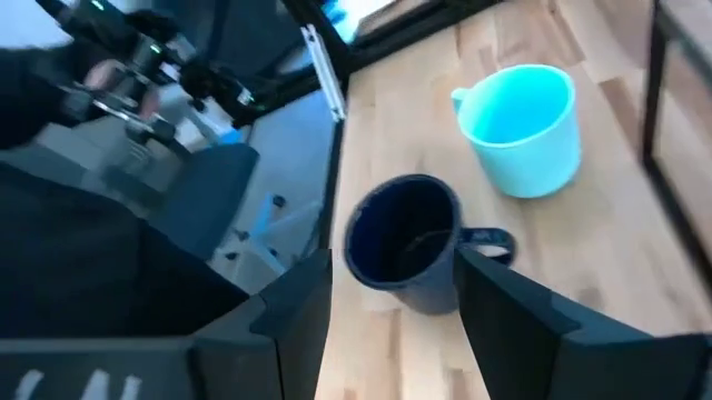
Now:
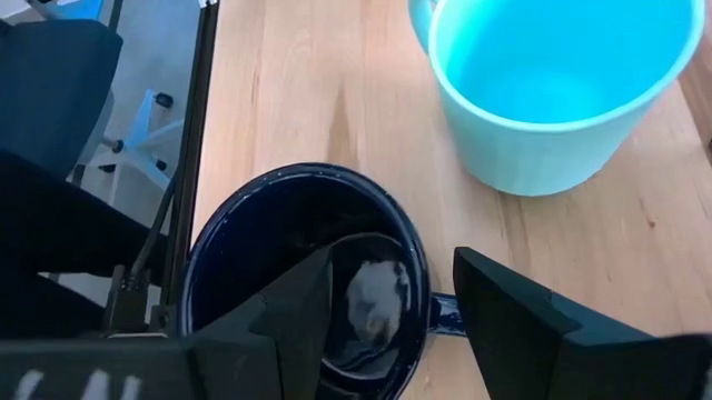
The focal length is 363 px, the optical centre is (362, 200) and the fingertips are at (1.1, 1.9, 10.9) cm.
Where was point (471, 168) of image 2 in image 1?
[499, 186]
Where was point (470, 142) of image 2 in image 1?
[493, 168]
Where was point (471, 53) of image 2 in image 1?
[489, 124]
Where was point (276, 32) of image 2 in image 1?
[382, 130]
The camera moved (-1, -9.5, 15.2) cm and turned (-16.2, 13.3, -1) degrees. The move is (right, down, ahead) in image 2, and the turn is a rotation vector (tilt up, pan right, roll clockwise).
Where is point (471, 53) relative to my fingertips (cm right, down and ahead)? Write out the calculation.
Match in image 1: (489, 124)
Lens distortion: small
Without the rotation = (489, 124) rotated by (16.2, -13.3, 1) degrees = (410, 16)
Parallax in x = 410 − 471 = -61 px
Pixels from centre = 410 − 362 = 48 px
Depth = (focal length × move right − pixels from centre × move ahead) / parallax = (363 × (-1) − 48 × 15.2) / (-61) = (-363 − 729.6) / (-61) = -1092.6 / (-61) = 17.9 cm
Right of the camera = (x − centre x) × depth / focal length = (471 − 362) × 17.9 / 363 = 5.4 cm
Down from the camera = (y − centre y) × depth / focal length = (53 − 200) × 17.9 / 363 = -7.2 cm
From the fingertips = (right, down, depth) − fingertips = (5.4, -7.2, 17.9) − (1.1, 1.9, 10.9) = (4.3, -9.1, 7.0) cm
Between the fingers? no
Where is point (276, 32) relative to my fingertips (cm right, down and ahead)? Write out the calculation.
Match in image 1: (382, 130)
Lens distortion: small, but the shift is too small to rely on once the turn is undone
Estimated depth ≈ 30.4 cm
Right of the camera = (x − centre x) × depth / focal length = (276 − 362) × 30.4 / 363 = -7.2 cm
Down from the camera = (y − centre y) × depth / focal length = (32 − 200) × 30.4 / 363 = -14.1 cm
From the fingertips = (right, down, depth) − fingertips = (-7.2, -14.1, 30.4) − (1.1, 1.9, 10.9) = (-8.3, -16.0, 19.5) cm
Between the fingers? no
